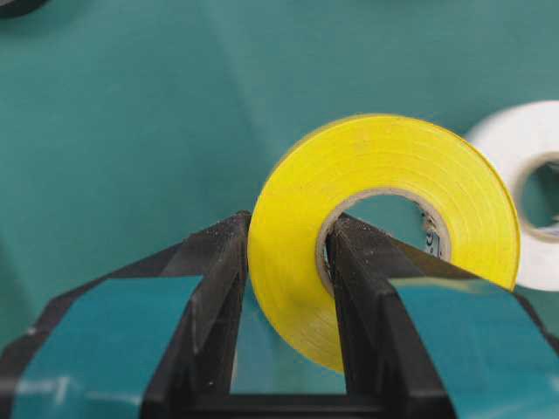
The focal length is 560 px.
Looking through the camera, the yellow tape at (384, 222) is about 24.5 cm away.
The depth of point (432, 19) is 23.6 cm.
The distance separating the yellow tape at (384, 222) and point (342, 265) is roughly 12.5 cm.
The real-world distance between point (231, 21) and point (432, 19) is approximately 8.6 cm.
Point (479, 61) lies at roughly 23.6 cm from the camera.
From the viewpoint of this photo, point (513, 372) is 6.9 cm away.
